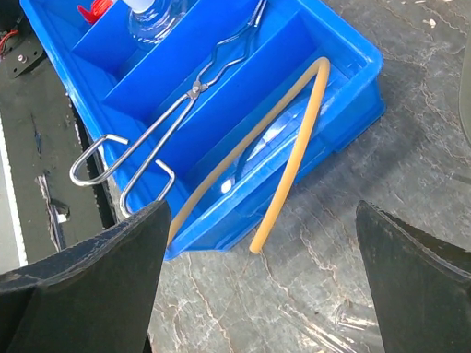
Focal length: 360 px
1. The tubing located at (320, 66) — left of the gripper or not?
No
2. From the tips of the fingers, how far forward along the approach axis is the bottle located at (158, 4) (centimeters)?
23.8
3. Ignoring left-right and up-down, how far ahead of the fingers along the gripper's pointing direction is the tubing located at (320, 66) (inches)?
4.9
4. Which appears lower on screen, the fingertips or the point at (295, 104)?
The fingertips
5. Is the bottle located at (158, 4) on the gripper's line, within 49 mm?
No
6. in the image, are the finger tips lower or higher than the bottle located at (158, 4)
Lower
